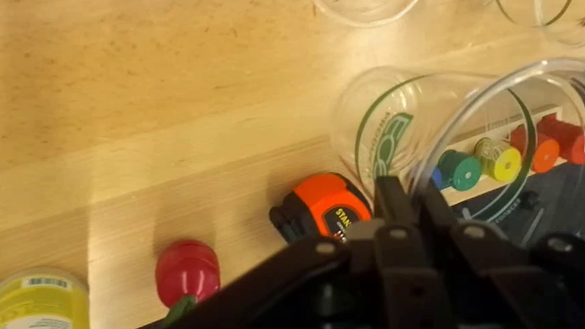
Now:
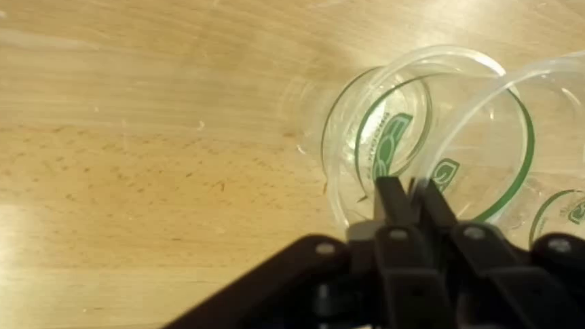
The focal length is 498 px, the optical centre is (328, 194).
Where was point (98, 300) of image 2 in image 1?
[180, 152]
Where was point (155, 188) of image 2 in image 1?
[187, 48]
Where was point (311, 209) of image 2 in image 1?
[310, 32]
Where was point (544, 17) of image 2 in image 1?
out of view
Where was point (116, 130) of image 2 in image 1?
[143, 8]
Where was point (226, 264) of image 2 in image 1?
[262, 98]
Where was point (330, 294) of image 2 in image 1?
on the gripper
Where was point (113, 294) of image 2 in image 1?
[189, 144]
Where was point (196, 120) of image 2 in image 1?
out of view
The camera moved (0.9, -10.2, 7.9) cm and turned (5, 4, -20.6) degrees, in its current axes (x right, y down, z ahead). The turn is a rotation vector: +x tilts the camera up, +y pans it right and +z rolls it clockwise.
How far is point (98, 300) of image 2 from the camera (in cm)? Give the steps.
In image 1: (180, 152)
Lens distortion: small
Without the rotation = (180, 152) rotated by (-5, -4, 20.6) degrees = (160, 138)
Shift in y = 138 − 300 = -162 px
Pixels from centre = 138 − 194 = -56 px
Depth = (focal length × move down − pixels from centre × move ahead) / shift = (498 × (-10.2) − (-56) × 7.9) / (-162) = (-5079.6 − (-442.4)) / (-162) = -4637.2 / (-162) = 28.6 cm
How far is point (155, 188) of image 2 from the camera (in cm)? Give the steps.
In image 1: (187, 48)
Lens distortion: small
Without the rotation = (187, 48) rotated by (-5, -4, 20.6) degrees = (206, 45)
Shift in y = 45 − 188 = -143 px
Pixels from centre = 45 − 194 = -149 px
Depth = (focal length × move down − pixels from centre × move ahead) / shift = (498 × (-10.2) − (-149) × 7.9) / (-143) = (-5079.6 − (-1177.1)) / (-143) = -3902.5 / (-143) = 27.3 cm
